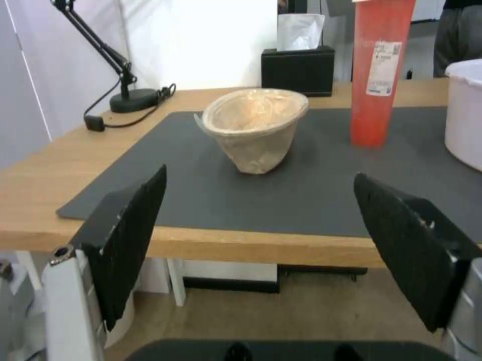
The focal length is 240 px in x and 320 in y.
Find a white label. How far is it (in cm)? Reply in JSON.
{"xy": [383, 68], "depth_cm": 35.5}
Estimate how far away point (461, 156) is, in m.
0.345
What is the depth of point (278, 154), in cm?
35.0
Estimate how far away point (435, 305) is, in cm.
7.8
